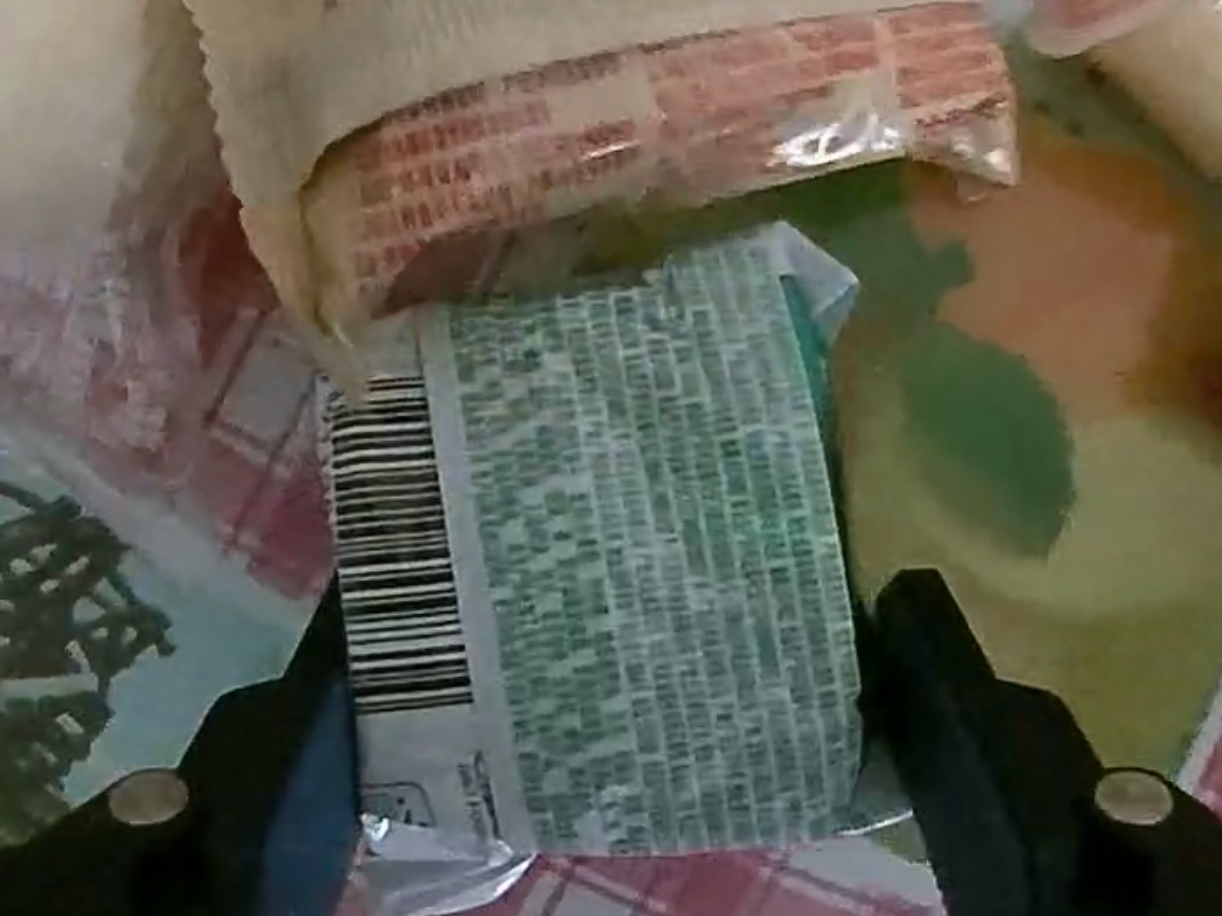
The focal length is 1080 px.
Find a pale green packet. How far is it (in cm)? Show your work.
Pixel: (598, 612)
Endpoints: (340, 571), (839, 529)
Span in the image = sqrt((839 - 340)^2 + (571 - 529)^2) = 501 px
True span: about 4.9 cm
Distance from the camera = focal length * true span / span in the image = 1080 * 4.9 / 501 = 10.6 cm
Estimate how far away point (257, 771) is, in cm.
7.8
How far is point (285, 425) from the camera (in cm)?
13.7
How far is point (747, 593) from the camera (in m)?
0.10
